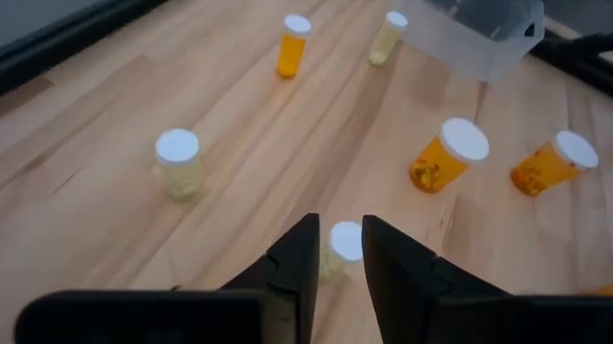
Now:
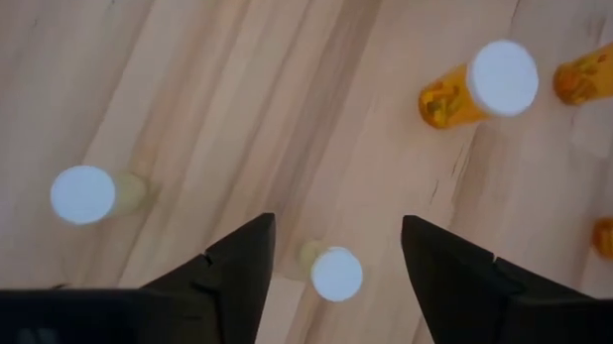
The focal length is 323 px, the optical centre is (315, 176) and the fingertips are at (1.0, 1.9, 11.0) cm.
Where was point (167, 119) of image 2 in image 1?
[227, 147]
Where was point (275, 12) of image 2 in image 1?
[310, 102]
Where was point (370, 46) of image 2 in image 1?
[372, 133]
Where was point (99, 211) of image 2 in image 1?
[187, 157]
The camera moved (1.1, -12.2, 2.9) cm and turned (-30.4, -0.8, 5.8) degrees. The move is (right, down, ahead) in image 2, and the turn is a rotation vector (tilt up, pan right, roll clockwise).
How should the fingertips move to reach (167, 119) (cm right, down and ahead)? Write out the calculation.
Same point in image 1: (227, 147)
Lens distortion: small
Without the rotation = (227, 147) rotated by (30.4, 0.8, -5.8) degrees = (201, -41)
Disparity in y = -41 - 119 = -160 px
Pixels from centre = -41 - 176 = -217 px
Depth = (focal length · move down - pixels from centre · move ahead) / disparity = (323 · (-12.2) - (-217) · 2.9) / (-160) = (-3940.6 - (-629.3)) / (-160) = -3311.3 / (-160) = 20.7 cm
Right of the camera = (x - centre x) · depth / focal length = (167 - 315) · 20.7 / 323 = -9.5 cm
Down from the camera = (y - centre y) · depth / focal length = (119 - 176) · 20.7 / 323 = -3.7 cm
Offset = (right, down, depth) - fingertips = (-9.5, -3.7, 20.7) - (1.0, 1.9, 11.0) = (-10.5, -5.6, 9.7) cm
Between the fingers? no
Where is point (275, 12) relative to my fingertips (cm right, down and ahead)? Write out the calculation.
Same point in image 1: (310, 102)
Lens distortion: small
Without the rotation = (310, 102) rotated by (30.4, 0.8, -5.8) degrees = (293, -127)
Disparity in y = -127 - 12 = -139 px
Pixels from centre = -127 - 176 = -303 px
Depth = (focal length · move down - pixels from centre · move ahead) / disparity = (323 · (-12.2) - (-303) · 2.9) / (-139) = (-3940.6 - (-878.7)) / (-139) = -3061.9 / (-139) = 22.0 cm
Right of the camera ≈ -2.8 cm
Down from the camera ≈ -11.3 cm
Offset = (right, down, depth) - fingertips = (-2.8, -11.3, 22.0) - (1.0, 1.9, 11.0) = (-3.8, -13.2, 11.0) cm
Between the fingers? no
